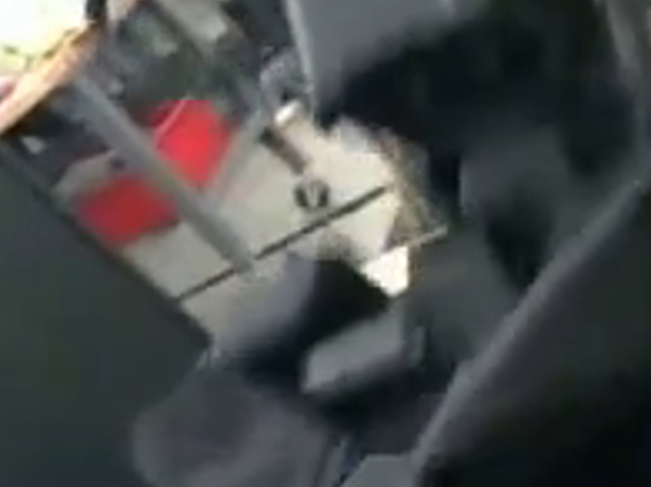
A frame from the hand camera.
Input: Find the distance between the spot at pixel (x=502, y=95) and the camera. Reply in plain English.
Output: The depth of the spot at pixel (x=502, y=95) is 24.4 cm.
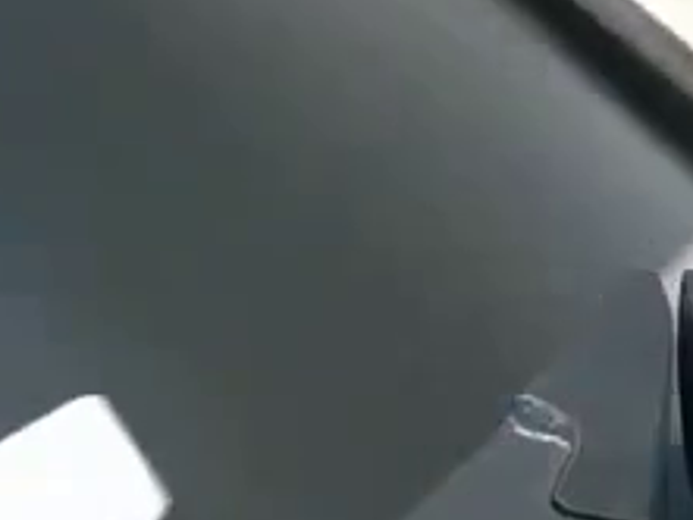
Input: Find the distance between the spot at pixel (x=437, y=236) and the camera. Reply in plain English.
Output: The depth of the spot at pixel (x=437, y=236) is 33.0 cm.
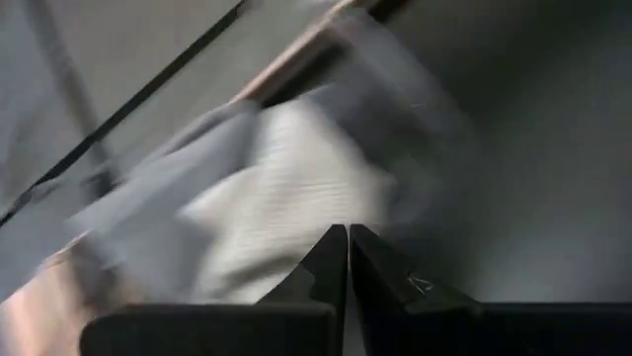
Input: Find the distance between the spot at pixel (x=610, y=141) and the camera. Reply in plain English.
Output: The depth of the spot at pixel (x=610, y=141) is 22.2 cm.
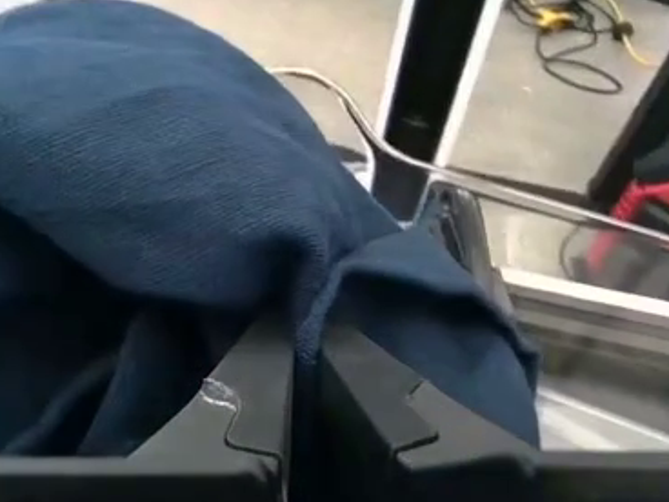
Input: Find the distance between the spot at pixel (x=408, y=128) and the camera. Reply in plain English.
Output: The depth of the spot at pixel (x=408, y=128) is 126.2 cm.
